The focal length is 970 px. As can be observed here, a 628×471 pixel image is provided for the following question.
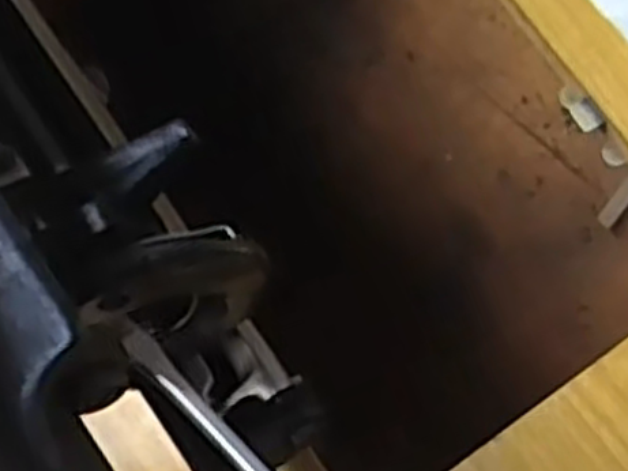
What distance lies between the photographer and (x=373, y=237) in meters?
0.639

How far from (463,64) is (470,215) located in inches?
3.75

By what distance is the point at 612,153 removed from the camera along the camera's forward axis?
1.360 feet

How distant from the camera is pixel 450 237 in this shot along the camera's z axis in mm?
612

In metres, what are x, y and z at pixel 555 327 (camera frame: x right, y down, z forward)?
(0.146, 0.055, 0.575)

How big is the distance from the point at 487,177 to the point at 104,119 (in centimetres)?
27.1

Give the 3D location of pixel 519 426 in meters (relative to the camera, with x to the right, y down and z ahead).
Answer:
(0.080, 0.075, 0.368)

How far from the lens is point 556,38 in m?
0.417

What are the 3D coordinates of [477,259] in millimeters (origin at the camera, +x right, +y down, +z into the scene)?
(103, 14, 604)

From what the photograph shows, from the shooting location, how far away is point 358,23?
2.182ft

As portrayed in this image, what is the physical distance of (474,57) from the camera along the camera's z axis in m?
0.615

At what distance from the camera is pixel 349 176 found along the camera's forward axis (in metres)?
0.654

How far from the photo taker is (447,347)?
61.1 centimetres

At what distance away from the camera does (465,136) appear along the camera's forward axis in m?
0.613
